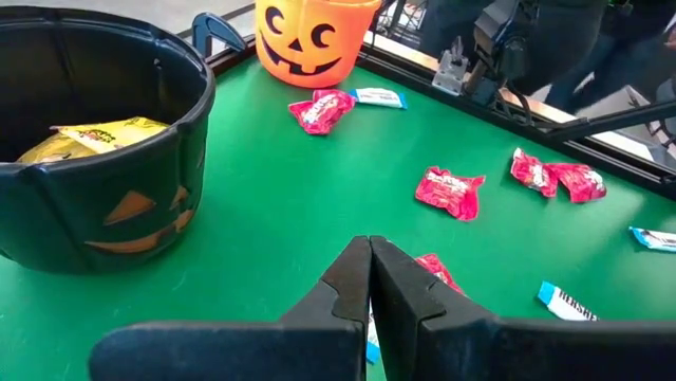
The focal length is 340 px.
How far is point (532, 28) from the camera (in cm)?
49.0
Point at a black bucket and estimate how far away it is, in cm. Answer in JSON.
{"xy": [97, 68], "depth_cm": 28.1}
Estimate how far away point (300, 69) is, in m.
0.468
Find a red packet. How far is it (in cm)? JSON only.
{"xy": [447, 191], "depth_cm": 40.9}
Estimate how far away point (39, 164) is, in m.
0.154
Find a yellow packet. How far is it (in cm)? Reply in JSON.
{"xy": [104, 138], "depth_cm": 25.0}
